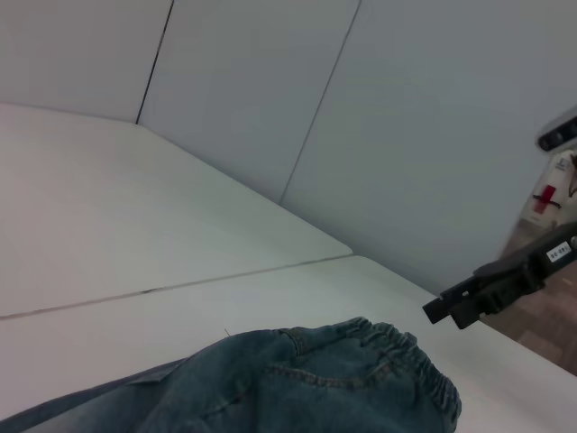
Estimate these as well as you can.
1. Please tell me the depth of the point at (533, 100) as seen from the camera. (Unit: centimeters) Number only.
78.8
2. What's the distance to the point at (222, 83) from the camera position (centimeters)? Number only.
101.7
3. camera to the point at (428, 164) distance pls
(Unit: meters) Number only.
0.864
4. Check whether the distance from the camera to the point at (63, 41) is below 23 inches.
No.
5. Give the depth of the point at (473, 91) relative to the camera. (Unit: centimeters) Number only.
81.9
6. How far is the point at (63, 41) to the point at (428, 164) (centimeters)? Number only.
63.1
